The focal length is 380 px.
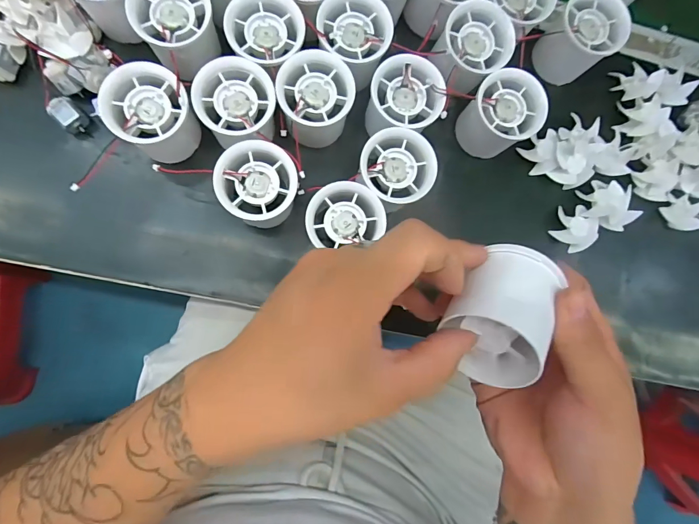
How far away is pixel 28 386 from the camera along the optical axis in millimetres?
913

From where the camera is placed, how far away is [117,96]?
26.3 cm

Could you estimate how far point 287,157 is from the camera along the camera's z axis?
0.27 meters

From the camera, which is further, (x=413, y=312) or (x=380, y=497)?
(x=380, y=497)

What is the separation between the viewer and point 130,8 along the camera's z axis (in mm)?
265

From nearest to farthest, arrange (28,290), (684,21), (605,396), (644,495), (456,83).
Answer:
(605,396), (456,83), (684,21), (28,290), (644,495)

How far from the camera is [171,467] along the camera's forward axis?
0.18 meters

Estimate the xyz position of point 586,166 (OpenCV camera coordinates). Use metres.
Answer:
(0.207, -0.084, 0.332)

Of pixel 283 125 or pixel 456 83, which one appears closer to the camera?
pixel 283 125

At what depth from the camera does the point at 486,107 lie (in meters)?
0.30

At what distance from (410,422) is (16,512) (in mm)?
375

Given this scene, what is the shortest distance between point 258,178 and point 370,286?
162 millimetres

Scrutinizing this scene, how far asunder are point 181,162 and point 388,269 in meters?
0.24

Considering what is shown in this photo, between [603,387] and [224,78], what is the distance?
0.993 ft

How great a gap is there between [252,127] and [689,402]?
51.40 inches

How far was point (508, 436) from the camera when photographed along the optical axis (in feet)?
0.72

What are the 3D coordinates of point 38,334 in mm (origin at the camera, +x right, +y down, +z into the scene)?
(-781, 182, 951)

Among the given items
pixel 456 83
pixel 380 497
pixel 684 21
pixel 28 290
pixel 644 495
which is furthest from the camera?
pixel 644 495

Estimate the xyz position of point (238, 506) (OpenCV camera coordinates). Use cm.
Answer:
(-8.6, 18.8, 29.2)

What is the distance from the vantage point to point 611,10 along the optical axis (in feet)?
1.01

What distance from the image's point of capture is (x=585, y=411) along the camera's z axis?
0.613 ft

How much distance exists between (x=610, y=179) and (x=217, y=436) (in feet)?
1.21
